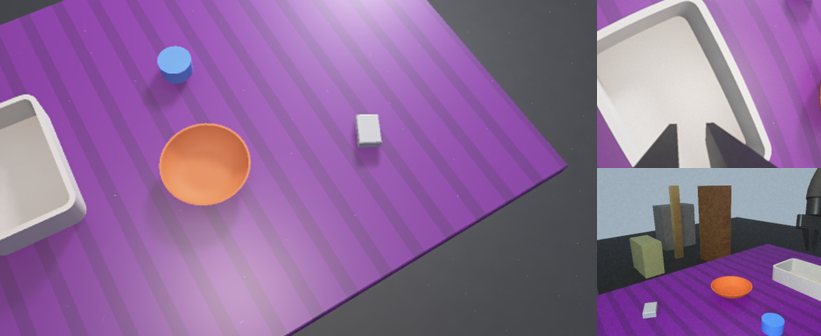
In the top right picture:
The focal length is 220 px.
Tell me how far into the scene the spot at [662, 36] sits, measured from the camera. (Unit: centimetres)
Somewhere near 24.9 cm.
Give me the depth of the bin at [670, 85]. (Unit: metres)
Around 0.249 m.
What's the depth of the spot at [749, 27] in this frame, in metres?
About 0.290 m.
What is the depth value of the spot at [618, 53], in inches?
Maybe 9.1 in.
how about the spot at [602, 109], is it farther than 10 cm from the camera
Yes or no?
yes
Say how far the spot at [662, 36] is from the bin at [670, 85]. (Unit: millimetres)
Around 58 mm.
